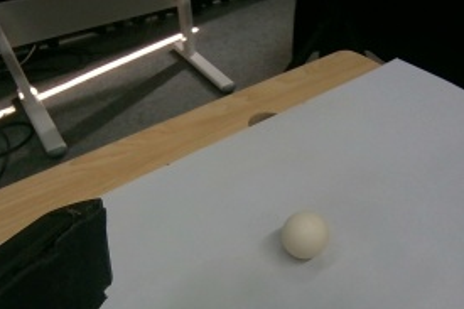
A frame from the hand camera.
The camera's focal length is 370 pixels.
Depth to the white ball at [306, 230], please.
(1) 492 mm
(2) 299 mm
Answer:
2
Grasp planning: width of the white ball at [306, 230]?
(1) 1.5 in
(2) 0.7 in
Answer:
1
